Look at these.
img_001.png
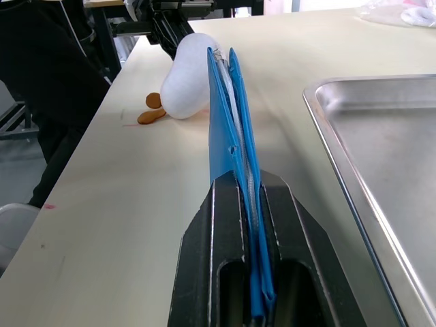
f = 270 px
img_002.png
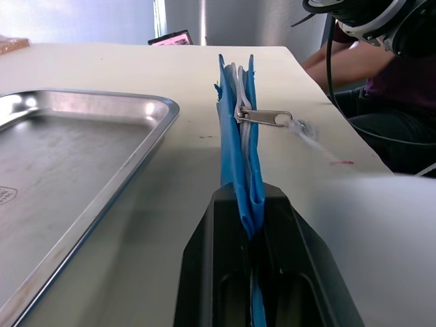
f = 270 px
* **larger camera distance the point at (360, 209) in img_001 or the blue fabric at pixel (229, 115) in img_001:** the point at (360, 209) in img_001
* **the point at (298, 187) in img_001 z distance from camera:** 0.183 metres
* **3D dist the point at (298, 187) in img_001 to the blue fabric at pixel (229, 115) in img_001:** 0.101 metres
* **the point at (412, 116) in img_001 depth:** 0.244 metres
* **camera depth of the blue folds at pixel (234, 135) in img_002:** 0.099 metres
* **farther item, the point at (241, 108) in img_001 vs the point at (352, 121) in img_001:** the point at (352, 121) in img_001
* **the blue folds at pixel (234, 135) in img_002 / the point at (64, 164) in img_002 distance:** 0.189 metres
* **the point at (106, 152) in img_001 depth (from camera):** 0.239 metres
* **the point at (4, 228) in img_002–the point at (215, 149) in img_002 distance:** 0.160 metres
